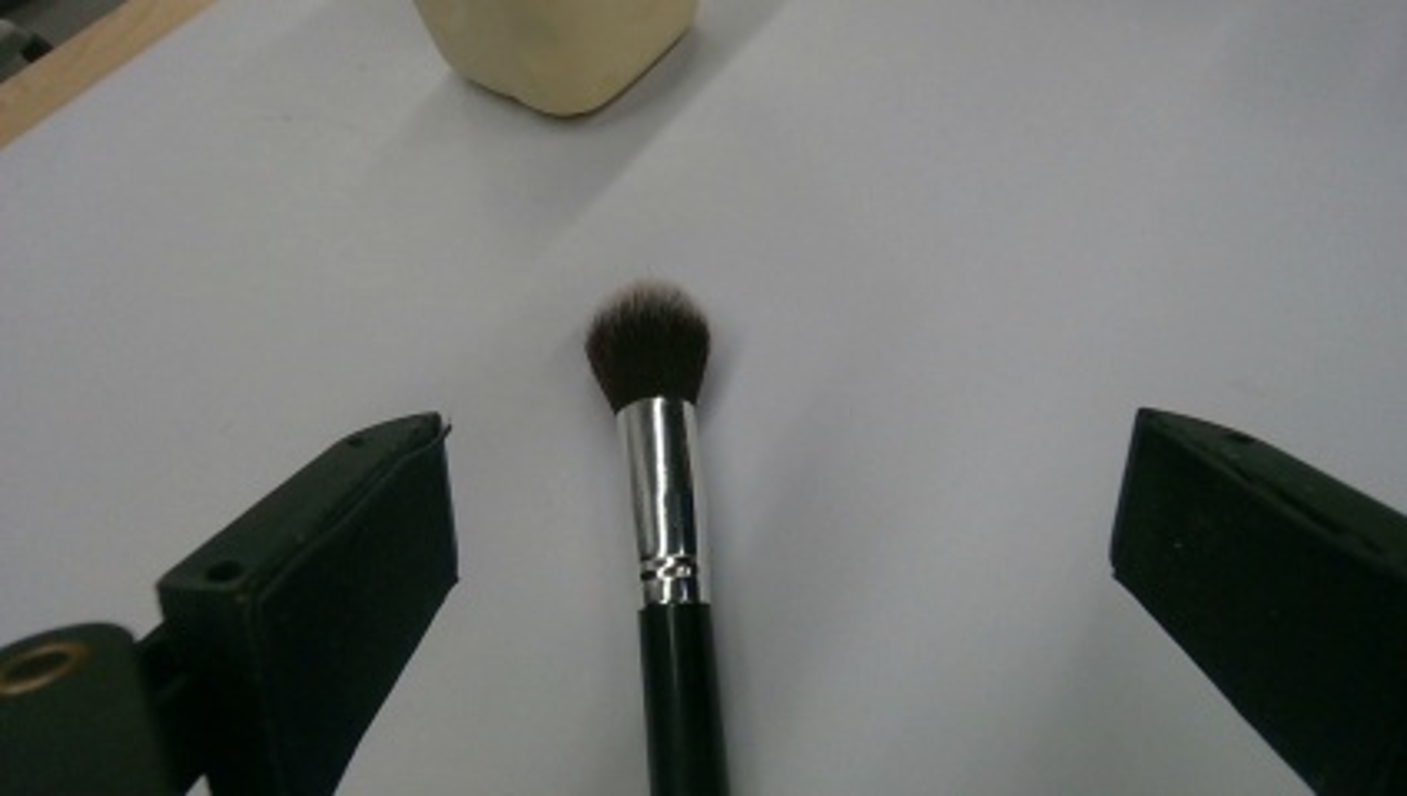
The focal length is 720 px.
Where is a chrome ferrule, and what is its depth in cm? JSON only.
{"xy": [658, 422], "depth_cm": 17.9}
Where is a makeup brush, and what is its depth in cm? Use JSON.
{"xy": [648, 339], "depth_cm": 18.5}
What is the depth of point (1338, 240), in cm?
20.1
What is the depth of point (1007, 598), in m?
0.165
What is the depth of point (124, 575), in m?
0.194
